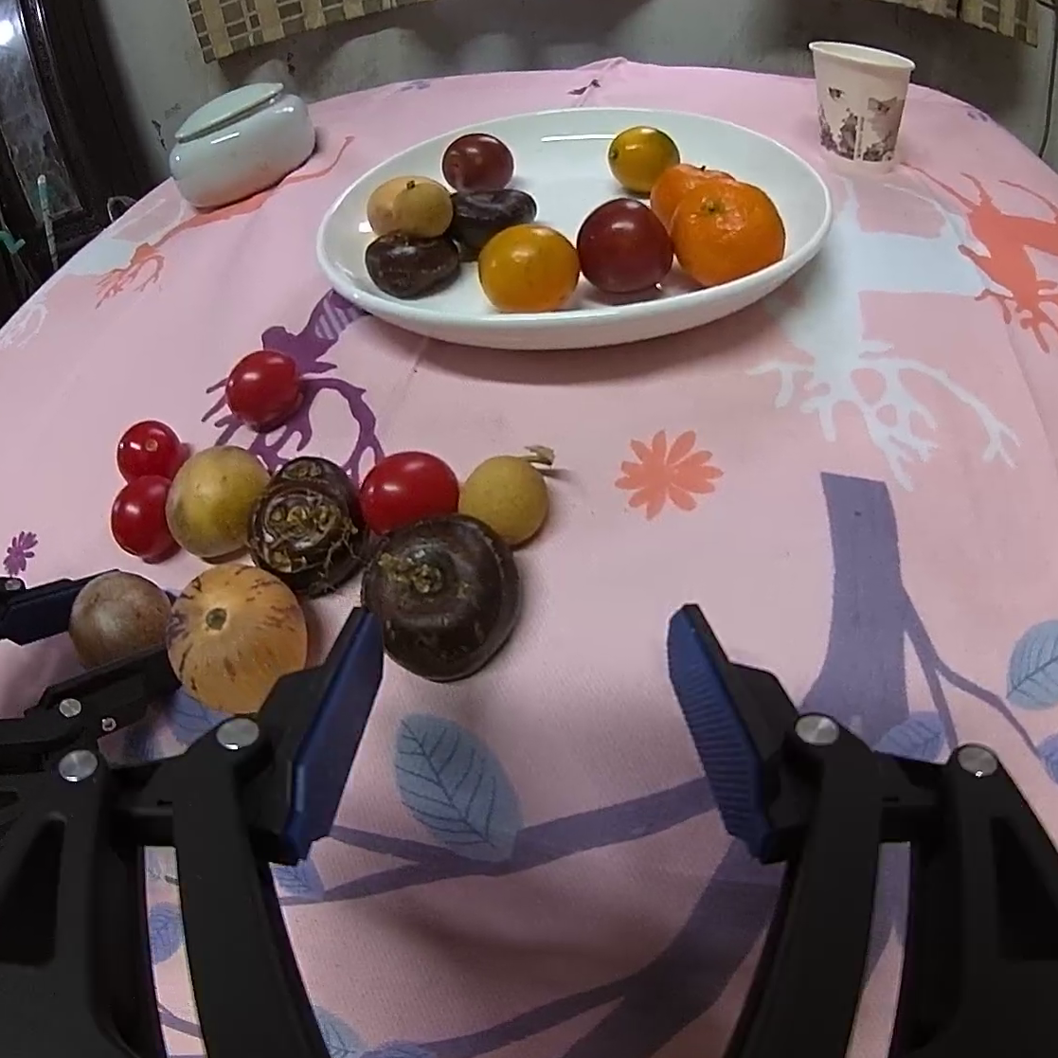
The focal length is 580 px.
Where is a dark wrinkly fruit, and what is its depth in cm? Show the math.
Position in the image: (439, 581)
Edges: (410, 523), (481, 667)
Apparent size = sqrt((481 - 410)**2 + (667 - 523)**2) = 161 px
Real size ~ 4.2 cm
Depth = focal length * real size / apparent size = 580 * 4.2 / 161 = 15.1 cm
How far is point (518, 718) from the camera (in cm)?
14.0
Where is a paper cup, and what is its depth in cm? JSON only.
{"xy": [859, 85], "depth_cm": 25.7}
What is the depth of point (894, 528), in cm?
15.3
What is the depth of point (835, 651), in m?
0.135
